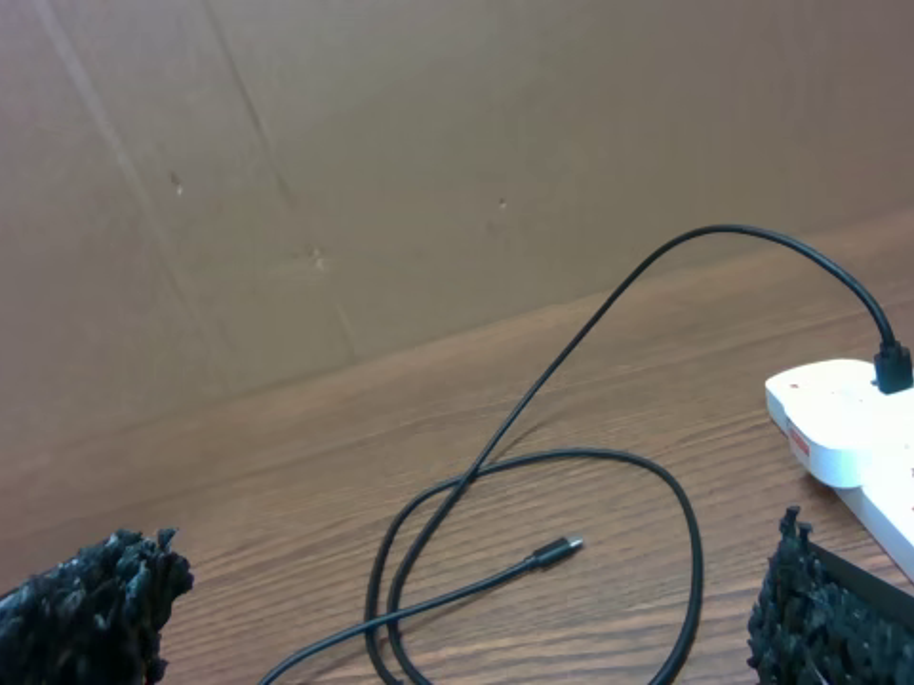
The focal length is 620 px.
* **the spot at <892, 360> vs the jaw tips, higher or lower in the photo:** higher
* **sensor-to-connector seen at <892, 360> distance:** 276 mm
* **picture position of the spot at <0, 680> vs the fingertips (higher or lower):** lower
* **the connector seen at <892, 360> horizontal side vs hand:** right
